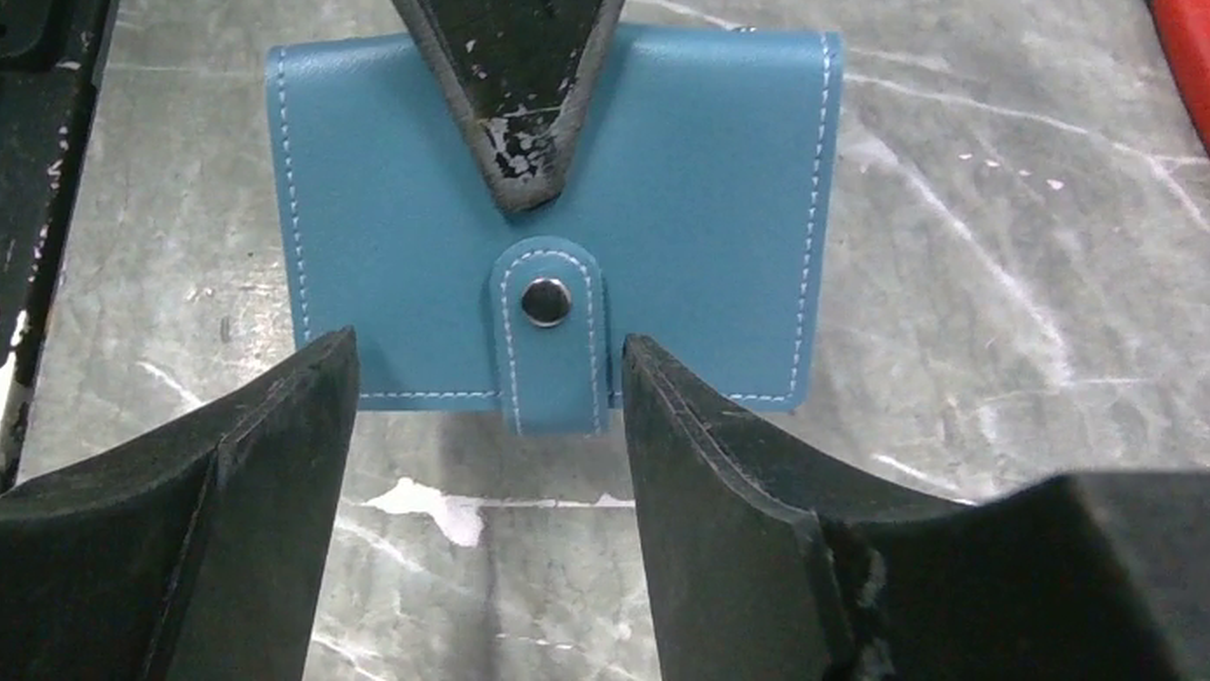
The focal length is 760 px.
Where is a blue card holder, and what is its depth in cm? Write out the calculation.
Position in the image: (673, 248)
Endpoints: (286, 243), (824, 218)
Span in pixels = sqrt((824 - 286)^2 + (243 - 218)^2) = 539 px
Actual span: about 10.2 cm
Distance = focal length * actual span / span in pixels = 760 * 10.2 / 539 = 14.4 cm
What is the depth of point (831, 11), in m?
0.27
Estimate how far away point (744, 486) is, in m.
0.08
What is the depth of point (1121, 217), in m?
0.24
